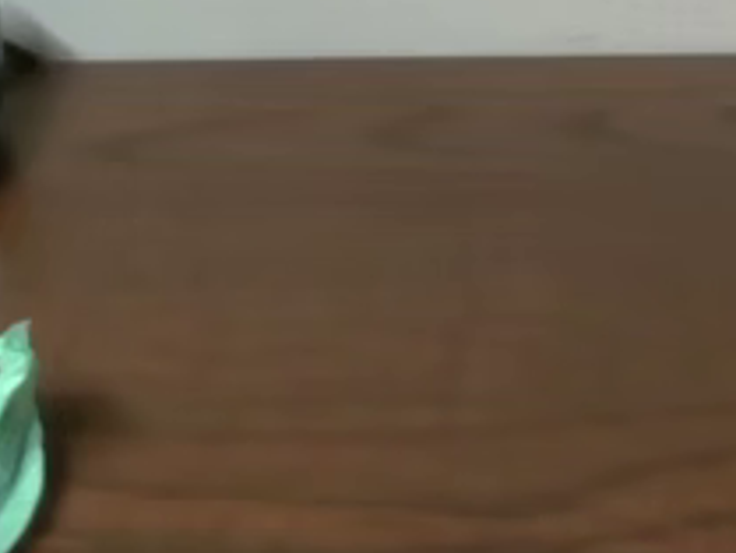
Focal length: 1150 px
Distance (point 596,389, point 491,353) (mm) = 38
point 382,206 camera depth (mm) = 477
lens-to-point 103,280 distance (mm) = 435
